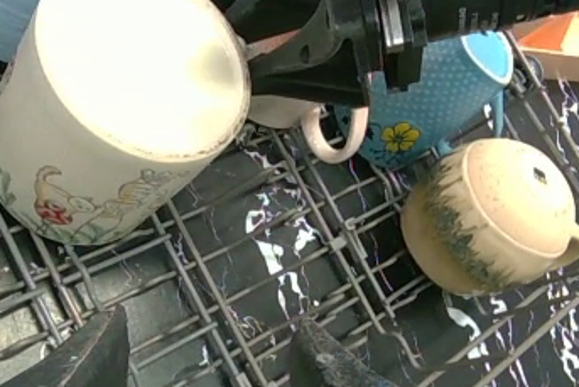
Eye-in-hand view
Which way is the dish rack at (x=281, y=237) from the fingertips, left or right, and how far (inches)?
Right: 1.8 in.
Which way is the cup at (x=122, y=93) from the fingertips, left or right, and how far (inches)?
Left: 1.4 in.
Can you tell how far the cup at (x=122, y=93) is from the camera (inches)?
About 10.6 in.
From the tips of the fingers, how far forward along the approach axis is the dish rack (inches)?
About 8.1 in.
